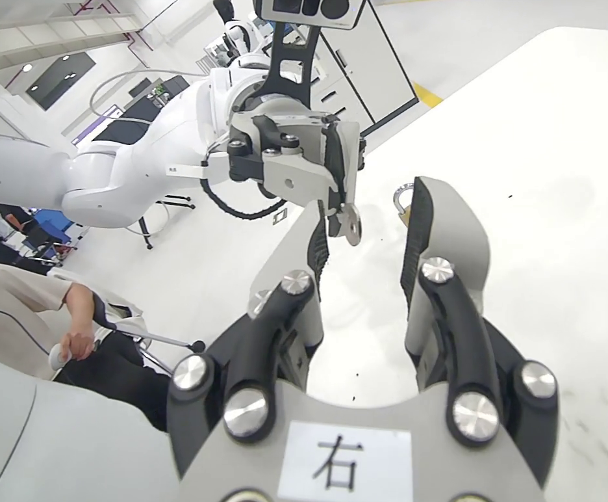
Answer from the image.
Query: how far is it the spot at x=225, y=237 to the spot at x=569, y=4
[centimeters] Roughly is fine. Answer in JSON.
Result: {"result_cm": 336}
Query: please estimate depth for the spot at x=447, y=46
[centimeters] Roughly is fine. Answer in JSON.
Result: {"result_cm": 249}
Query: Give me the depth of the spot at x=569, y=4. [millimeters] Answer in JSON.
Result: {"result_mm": 1659}
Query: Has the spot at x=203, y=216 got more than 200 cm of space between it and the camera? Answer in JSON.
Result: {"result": true}
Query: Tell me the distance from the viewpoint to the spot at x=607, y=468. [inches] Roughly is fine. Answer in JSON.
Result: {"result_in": 6}
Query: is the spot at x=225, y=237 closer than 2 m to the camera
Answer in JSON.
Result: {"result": false}
